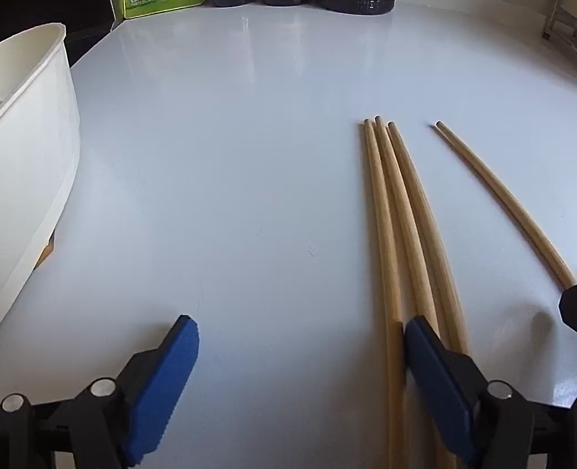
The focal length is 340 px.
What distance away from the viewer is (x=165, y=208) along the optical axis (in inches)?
6.38

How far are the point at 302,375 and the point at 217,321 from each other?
3.9cm

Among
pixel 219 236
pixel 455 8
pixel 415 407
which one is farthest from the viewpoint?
pixel 455 8

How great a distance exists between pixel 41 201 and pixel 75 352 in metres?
0.07

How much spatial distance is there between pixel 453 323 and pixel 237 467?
0.315 feet

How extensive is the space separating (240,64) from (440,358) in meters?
0.26

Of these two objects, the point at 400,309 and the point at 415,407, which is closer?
the point at 415,407

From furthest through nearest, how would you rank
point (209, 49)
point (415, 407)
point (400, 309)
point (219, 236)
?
point (209, 49), point (219, 236), point (400, 309), point (415, 407)

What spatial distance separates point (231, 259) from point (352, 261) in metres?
0.05

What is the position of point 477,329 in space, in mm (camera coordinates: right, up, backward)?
(77, -39, -120)

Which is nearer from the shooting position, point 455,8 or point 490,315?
point 490,315

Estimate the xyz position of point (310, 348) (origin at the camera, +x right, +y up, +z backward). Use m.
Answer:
(0.008, -0.042, -0.121)

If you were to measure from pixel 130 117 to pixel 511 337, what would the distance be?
0.859 ft

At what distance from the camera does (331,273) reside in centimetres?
13.9

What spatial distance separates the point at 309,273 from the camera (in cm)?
13.9

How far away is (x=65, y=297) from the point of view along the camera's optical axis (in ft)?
0.44

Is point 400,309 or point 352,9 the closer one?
point 400,309

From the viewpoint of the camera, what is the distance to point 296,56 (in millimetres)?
258

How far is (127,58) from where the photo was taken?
0.29 meters

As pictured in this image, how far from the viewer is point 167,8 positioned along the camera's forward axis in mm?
378

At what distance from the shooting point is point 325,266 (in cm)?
14.1

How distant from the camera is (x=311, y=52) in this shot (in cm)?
26.3

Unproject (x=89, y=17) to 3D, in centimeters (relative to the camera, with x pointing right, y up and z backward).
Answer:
(-29.1, 31.0, -35.3)
